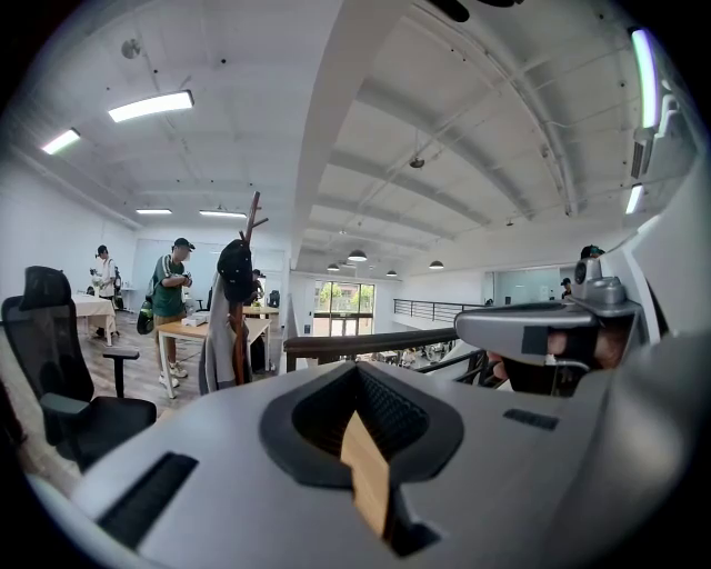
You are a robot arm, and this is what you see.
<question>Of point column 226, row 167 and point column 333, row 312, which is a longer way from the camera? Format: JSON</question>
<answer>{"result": "point column 333, row 312"}</answer>
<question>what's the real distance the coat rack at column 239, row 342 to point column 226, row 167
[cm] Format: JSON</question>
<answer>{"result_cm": 390}</answer>
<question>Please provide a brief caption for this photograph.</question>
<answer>Fisheye view of an upper-floor office</answer>
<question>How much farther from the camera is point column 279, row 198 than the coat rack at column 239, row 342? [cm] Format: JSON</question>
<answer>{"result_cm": 331}</answer>
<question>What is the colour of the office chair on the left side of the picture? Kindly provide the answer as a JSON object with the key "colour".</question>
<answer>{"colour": "black"}</answer>
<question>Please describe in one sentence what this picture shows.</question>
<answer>A fisheye view from a grey gripper device shows a bright, white-walled office with people standing near tables, an empty office chair, a coat rack, and a railing overlooking a larger open space.</answer>
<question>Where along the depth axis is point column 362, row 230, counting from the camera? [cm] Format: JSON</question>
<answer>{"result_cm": 579}</answer>
